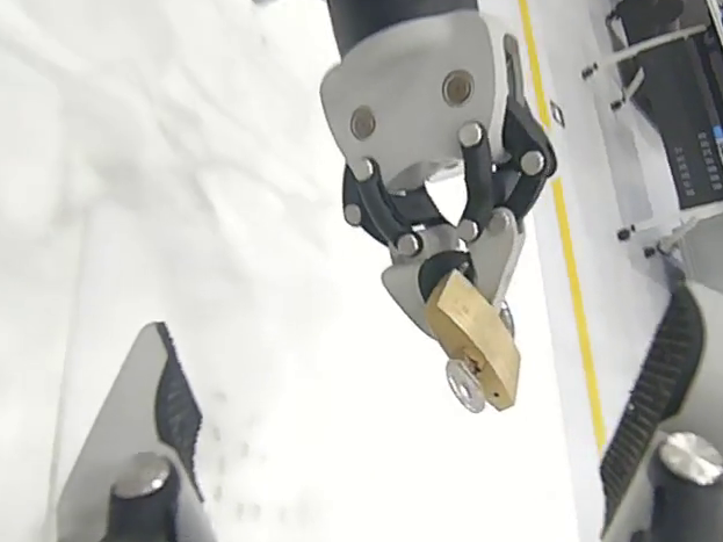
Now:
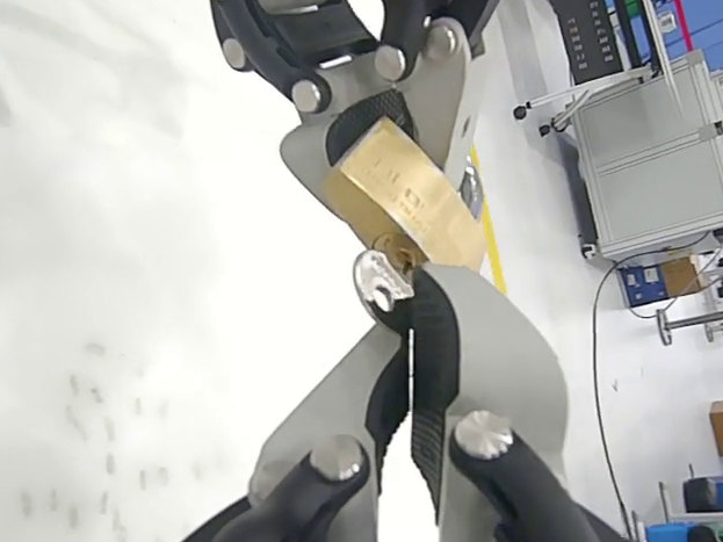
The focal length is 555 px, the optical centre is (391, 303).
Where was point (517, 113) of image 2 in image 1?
[620, 235]
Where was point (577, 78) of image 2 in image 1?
[684, 204]
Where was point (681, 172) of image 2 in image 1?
out of view
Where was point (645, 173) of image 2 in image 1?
out of view
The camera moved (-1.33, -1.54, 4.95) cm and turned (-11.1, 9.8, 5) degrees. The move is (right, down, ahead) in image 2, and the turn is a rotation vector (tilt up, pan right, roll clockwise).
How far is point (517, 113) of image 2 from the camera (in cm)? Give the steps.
Same point in image 1: (620, 235)
Lens distortion: small
Corrected for the turn = (620, 235) rotated by (11.1, -9.8, -5) degrees = (512, 113)
Disparity in x = 512 - 517 = -5 px, too small to triangulate
Depth by eye ≈ 290.3 cm
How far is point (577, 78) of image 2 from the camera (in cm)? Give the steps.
Same point in image 1: (684, 204)
Lens distortion: small
Corrected for the turn = (684, 204) rotated by (11.1, -9.8, -5) degrees = (570, 78)
Disparity in x = 570 - 577 = -7 px, too small to triangulate
Depth by eye ≈ 292.9 cm
